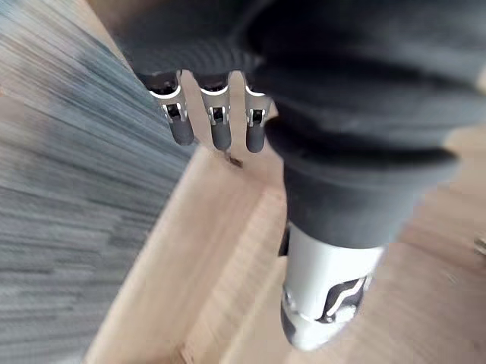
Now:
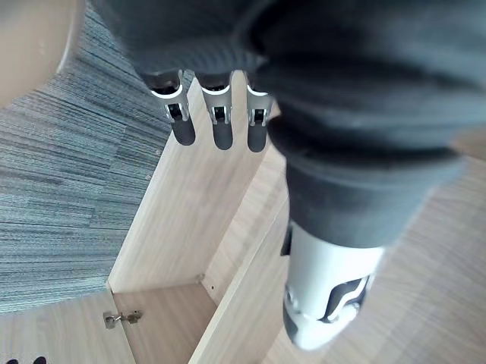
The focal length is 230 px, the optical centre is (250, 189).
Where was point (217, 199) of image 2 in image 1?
[201, 273]
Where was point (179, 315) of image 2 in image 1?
out of view
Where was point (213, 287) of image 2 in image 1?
[193, 360]
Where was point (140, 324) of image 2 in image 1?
out of view
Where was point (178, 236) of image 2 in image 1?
[160, 313]
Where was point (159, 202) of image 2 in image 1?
[144, 283]
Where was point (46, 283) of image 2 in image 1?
out of view
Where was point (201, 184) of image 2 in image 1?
[187, 261]
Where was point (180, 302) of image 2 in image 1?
out of view
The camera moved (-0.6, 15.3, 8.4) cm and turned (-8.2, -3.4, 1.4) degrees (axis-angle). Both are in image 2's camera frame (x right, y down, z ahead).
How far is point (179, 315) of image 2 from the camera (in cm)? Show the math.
Same point in image 1: out of view, so can't triangulate
Depth ~ 75.7 cm
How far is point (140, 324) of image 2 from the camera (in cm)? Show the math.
Same point in image 1: out of view, so can't triangulate
Depth ~ 67.1 cm
